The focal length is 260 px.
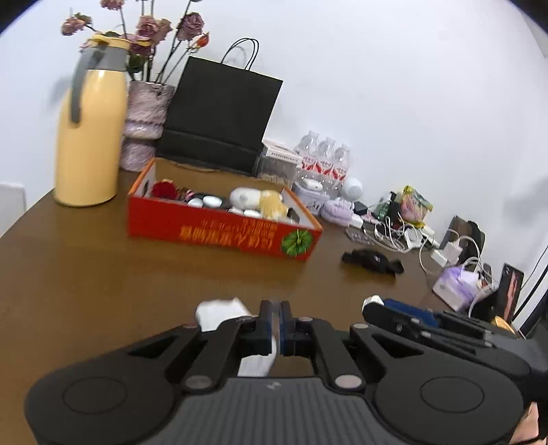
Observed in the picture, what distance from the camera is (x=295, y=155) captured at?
611 millimetres

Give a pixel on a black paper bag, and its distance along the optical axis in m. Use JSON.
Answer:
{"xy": [223, 113], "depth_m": 0.547}

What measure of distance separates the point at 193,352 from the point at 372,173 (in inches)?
35.49

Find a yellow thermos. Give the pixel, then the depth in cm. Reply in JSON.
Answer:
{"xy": [89, 136], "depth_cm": 30.6}

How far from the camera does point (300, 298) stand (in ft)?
1.221

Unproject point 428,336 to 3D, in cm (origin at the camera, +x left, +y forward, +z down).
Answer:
(-9.7, 13.1, 5.6)

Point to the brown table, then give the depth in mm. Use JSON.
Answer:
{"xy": [85, 274], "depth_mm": 253}

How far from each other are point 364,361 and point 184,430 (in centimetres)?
6.1

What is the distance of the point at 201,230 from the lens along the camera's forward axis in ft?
1.231

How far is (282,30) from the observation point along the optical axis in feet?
1.719

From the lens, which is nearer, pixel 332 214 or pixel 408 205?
pixel 332 214

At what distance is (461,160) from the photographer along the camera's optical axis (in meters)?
0.879

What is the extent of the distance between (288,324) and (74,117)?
0.424 metres

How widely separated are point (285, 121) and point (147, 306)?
64.0cm

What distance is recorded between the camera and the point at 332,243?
0.586m

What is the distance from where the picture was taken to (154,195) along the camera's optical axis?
0.456 metres

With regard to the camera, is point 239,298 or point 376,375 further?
point 239,298

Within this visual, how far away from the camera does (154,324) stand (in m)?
0.242

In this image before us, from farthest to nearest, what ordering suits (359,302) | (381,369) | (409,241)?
(409,241), (359,302), (381,369)

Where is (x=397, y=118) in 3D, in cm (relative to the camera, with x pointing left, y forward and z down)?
(-43.2, 73.4, -45.3)
